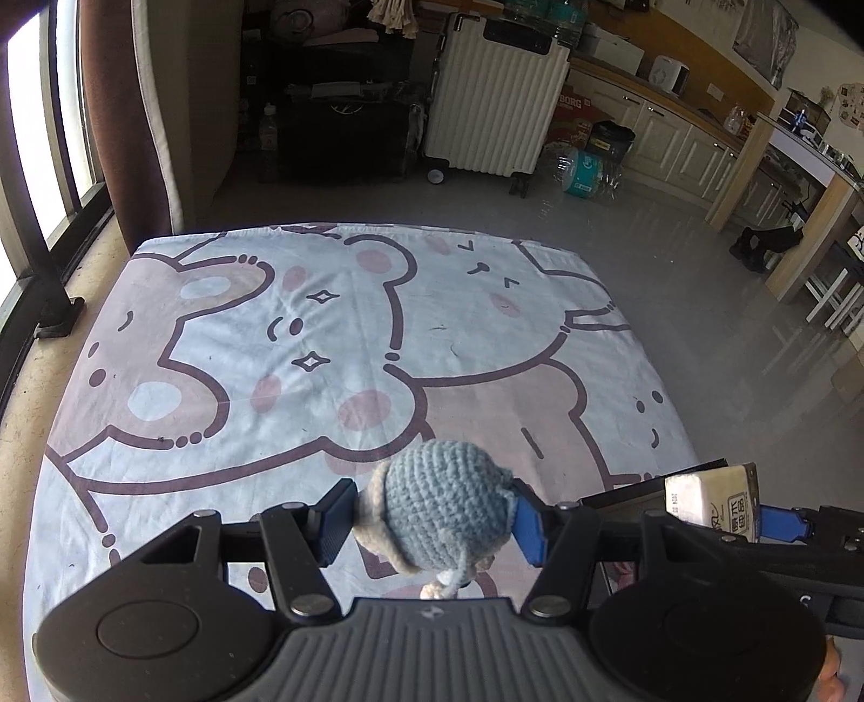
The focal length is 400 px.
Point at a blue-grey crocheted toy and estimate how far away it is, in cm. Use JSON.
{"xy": [439, 505], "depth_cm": 12.3}
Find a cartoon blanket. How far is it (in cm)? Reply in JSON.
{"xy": [247, 369], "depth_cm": 36.7}
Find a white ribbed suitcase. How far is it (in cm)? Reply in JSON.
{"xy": [499, 74], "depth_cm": 82.4}
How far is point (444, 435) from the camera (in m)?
0.36
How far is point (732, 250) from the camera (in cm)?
144.9
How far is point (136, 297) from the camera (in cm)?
40.2
